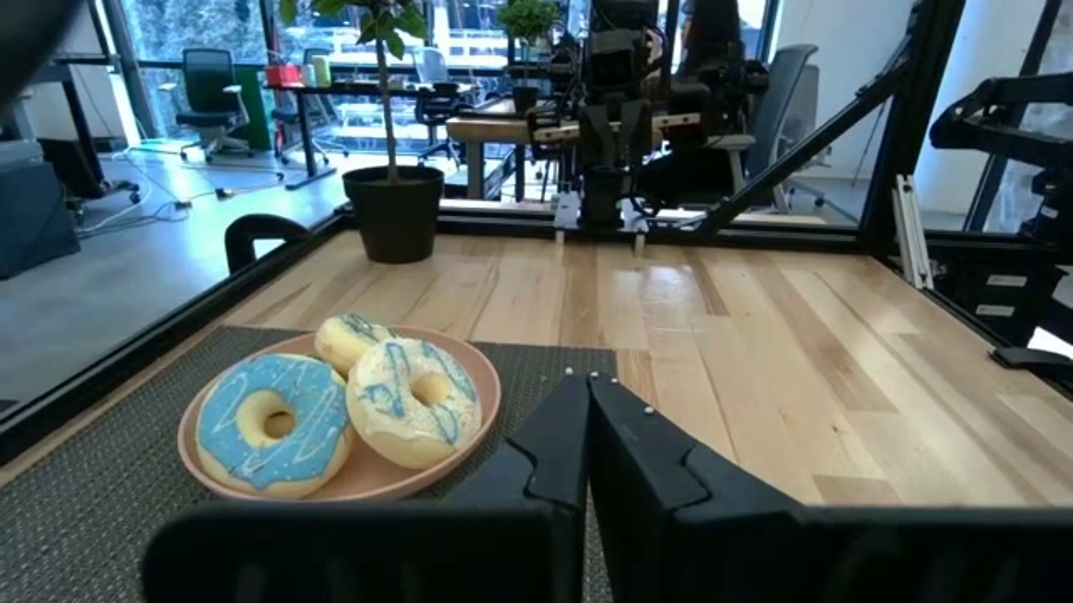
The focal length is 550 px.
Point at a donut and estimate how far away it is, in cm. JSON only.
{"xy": [274, 424], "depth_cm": 30.1}
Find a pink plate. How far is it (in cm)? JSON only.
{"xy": [371, 478], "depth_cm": 31.1}
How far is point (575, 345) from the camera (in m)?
0.473
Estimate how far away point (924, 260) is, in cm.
62.6
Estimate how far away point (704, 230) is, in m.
0.719
